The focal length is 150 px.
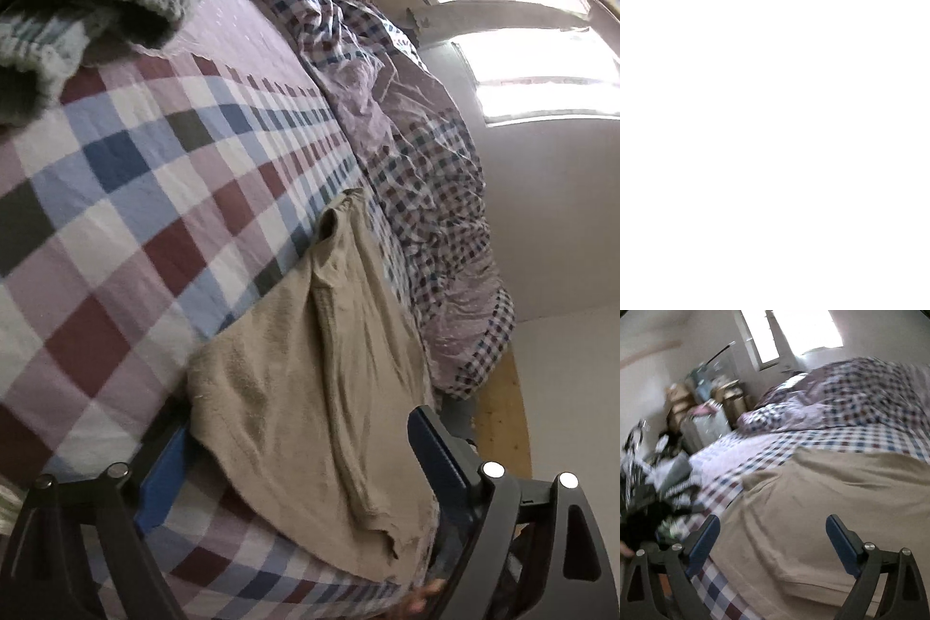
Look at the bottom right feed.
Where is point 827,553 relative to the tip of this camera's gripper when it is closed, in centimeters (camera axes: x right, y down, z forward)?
(6.4, 6.0, 1.9)

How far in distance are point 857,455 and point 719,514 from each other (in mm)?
341

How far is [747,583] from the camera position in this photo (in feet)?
0.472

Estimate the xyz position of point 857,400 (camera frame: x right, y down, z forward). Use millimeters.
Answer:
(377, -304, 550)

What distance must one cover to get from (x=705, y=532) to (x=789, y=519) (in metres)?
0.153

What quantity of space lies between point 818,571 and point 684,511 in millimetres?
192

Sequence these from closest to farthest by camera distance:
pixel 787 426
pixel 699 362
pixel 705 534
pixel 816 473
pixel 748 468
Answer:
1. pixel 705 534
2. pixel 816 473
3. pixel 748 468
4. pixel 787 426
5. pixel 699 362

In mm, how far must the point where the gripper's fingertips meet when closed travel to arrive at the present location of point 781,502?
123

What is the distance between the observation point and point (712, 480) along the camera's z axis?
41.7 centimetres

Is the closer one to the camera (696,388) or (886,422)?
(886,422)

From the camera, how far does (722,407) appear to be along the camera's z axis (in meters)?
1.392

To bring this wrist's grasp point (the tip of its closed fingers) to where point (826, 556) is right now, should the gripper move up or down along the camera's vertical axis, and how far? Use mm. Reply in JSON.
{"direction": "down", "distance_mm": 62}

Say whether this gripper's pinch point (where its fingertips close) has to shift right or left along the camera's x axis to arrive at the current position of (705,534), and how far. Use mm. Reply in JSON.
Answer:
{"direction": "left", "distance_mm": 46}

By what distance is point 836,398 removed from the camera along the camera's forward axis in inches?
24.75

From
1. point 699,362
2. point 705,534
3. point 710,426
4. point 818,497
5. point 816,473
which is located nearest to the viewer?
point 705,534

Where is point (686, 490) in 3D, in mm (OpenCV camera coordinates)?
(-245, 67, 347)

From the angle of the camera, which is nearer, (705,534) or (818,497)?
(705,534)

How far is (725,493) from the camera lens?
0.331m

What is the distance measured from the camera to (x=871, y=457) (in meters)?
0.286

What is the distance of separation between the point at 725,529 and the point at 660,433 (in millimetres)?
1821

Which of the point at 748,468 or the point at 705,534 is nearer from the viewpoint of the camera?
the point at 705,534

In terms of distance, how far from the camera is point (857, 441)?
1.323ft

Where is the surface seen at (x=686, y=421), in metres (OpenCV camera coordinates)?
(-0.819, -0.419, 1.151)

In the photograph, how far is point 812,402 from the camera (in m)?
0.741

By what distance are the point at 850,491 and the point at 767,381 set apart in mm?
1493

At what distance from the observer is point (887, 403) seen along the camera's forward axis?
47.7cm

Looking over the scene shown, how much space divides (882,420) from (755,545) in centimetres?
64.5
